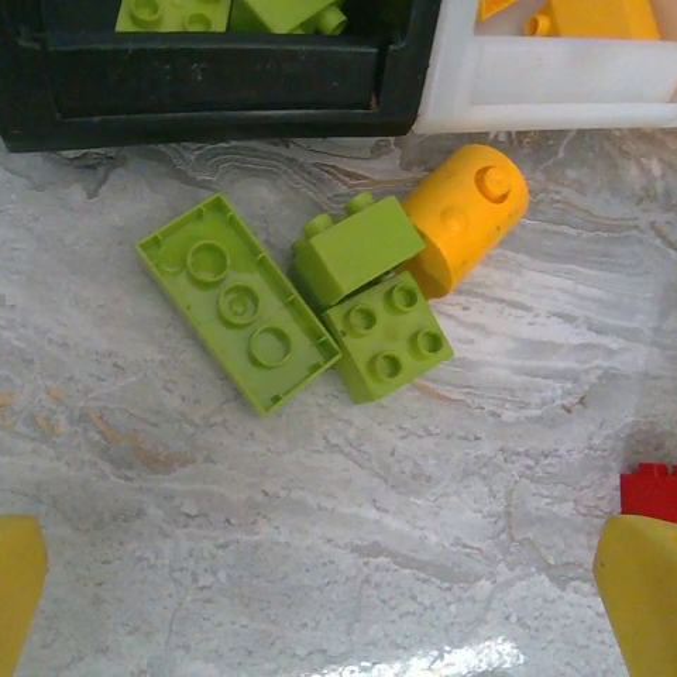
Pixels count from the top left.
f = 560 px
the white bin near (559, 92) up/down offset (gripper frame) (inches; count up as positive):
2.6
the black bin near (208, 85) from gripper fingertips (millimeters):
124
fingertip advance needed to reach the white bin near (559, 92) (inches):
5.3
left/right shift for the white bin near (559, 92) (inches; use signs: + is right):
3.2
